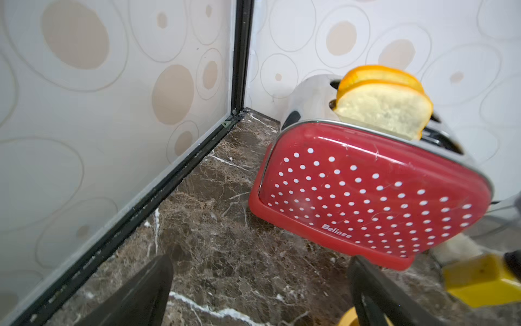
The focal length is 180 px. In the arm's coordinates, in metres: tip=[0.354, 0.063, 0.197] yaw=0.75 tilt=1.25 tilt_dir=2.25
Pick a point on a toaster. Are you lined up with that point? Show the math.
Toaster: pixel (365, 191)
Going straight down, the gripper lands at: (230, 315)
Offset right in the image ≈ 0.133 m
Offset up in the image ≈ 0.092 m
Image right, in the arm's axes = (cos(yaw), sin(yaw)) = (cos(0.75), sin(0.75)) = (0.732, 0.682)
Image up, in the arm's axes = (-sin(yaw), cos(yaw)) = (-0.682, 0.732)
Move = offset right × image right + offset up × image up = 0.133 × (0.732, 0.682) + 0.092 × (-0.682, 0.732) = (0.035, 0.158) m
New position = tip + move = (0.354, 0.063) + (0.035, 0.158) = (0.389, 0.221) m
Length of the move = √(0.035² + 0.158²) = 0.162 m
Lined up (within 0.02 m)? 0.162 ≥ 0.02, so no
